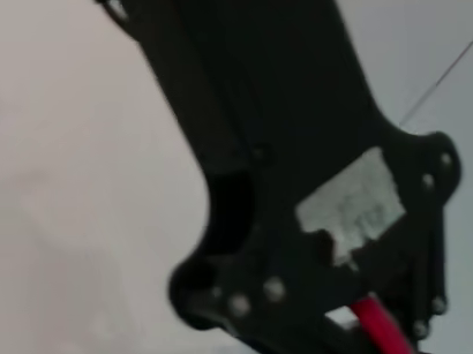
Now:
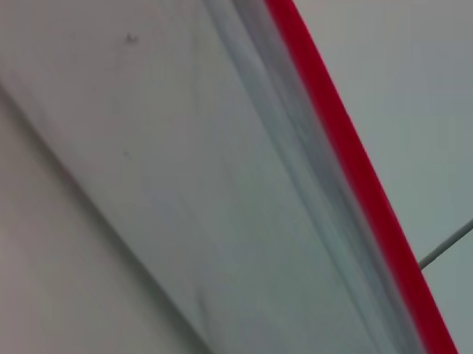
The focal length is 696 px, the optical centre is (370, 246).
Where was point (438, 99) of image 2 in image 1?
out of view
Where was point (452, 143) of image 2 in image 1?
out of view
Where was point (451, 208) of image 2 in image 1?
out of view
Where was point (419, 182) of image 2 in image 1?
out of view
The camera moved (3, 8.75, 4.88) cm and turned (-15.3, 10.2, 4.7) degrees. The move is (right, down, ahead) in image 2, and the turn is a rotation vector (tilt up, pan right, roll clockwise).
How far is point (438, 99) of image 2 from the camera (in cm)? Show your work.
Match in image 1: out of view, so can't triangulate
Depth by eye ~ 32.4 cm
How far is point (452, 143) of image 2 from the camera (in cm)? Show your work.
Match in image 1: out of view, so can't triangulate
Depth by eye ~ 32.4 cm
